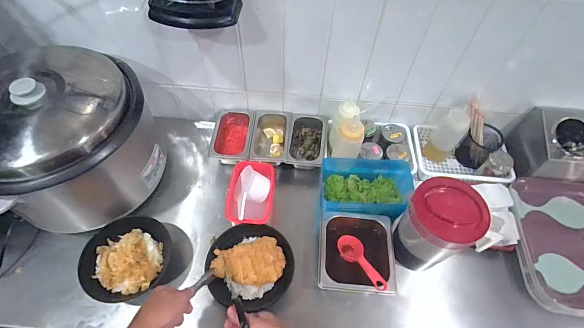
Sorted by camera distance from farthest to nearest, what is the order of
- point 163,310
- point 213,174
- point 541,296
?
point 213,174, point 541,296, point 163,310

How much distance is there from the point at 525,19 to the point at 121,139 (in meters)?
0.894

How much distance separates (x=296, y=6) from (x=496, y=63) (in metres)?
0.512

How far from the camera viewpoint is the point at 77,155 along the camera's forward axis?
62.3 centimetres

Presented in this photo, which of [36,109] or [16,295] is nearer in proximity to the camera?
[36,109]

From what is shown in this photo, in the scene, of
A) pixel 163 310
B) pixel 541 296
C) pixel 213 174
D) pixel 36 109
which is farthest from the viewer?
pixel 213 174

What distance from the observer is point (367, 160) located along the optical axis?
0.842 metres

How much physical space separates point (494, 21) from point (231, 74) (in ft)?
2.033

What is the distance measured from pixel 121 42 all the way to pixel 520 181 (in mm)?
1080

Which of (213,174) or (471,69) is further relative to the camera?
(213,174)

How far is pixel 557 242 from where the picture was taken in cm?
84.9

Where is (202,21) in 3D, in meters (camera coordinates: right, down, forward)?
(-0.177, -0.284, 0.641)

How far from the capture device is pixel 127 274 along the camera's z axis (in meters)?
0.682

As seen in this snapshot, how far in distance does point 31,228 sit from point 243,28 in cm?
68.4

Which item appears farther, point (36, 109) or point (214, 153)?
point (214, 153)

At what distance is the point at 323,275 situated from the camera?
688mm

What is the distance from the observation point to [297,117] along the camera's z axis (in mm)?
945

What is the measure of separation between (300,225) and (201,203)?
28.8cm

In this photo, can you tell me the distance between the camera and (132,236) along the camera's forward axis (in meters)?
0.726

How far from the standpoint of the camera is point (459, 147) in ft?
3.142

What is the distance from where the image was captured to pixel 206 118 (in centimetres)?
102.9

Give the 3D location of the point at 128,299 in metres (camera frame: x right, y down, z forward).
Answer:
(-0.344, 0.286, 0.681)

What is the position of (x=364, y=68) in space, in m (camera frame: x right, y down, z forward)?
(0.179, -0.236, 0.799)
